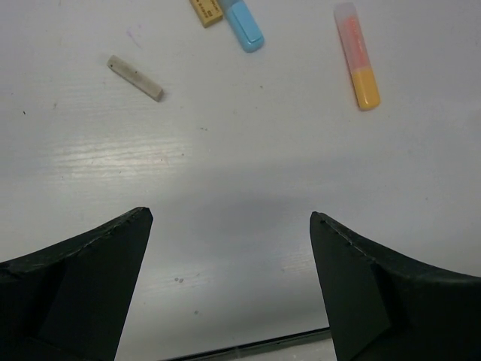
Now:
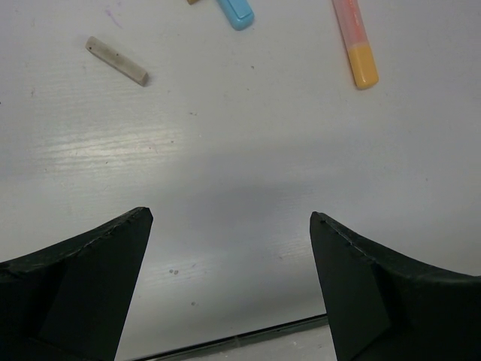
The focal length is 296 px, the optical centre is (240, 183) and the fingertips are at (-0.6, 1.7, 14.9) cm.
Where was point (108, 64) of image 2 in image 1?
[126, 80]
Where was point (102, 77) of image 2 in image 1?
[120, 92]
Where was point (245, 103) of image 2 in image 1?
[253, 121]
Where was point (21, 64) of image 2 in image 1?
[46, 78]
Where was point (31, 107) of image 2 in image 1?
[53, 118]
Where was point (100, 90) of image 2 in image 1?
[118, 104]
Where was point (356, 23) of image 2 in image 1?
[360, 49]
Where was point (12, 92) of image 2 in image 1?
[36, 103]
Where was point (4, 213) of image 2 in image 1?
[20, 218]
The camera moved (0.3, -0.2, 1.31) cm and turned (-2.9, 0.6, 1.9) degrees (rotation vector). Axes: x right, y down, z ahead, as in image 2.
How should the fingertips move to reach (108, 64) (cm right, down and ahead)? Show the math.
Same point in image 1: (126, 80)
Lens distortion: small
Corrected for the turn = (126, 80) rotated by (2.9, -0.6, -1.9) degrees = (117, 66)
Parallax in x = 117 − 108 = 9 px, too small to triangulate
Depth by eye ≈ 26.8 cm
Right of the camera ≈ -12.1 cm
Down from the camera ≈ -10.9 cm
From the fingertips = (right, down, depth) − fingertips = (-12.1, -10.9, 26.8) − (-0.6, 1.7, 14.9) = (-11.5, -12.6, 11.9) cm
Would the fingertips close on that exact spot? no
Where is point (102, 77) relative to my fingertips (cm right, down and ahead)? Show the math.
Same point in image 1: (120, 92)
Lens distortion: small
Corrected for the turn = (120, 92) rotated by (2.9, -0.6, -1.9) degrees = (111, 79)
Parallax in x = 111 − 102 = 9 px, too small to triangulate
Depth by eye ≈ 27.2 cm
Right of the camera = (x − centre x) × depth / focal length = (102 − 240) × 27.2 / 296 = -12.7 cm
Down from the camera = (y − centre y) × depth / focal length = (77 − 183) × 27.2 / 296 = -9.7 cm
From the fingertips = (right, down, depth) − fingertips = (-12.7, -9.7, 27.2) − (-0.6, 1.7, 14.9) = (-12.1, -11.4, 12.3) cm
Would the fingertips close on that exact spot? no
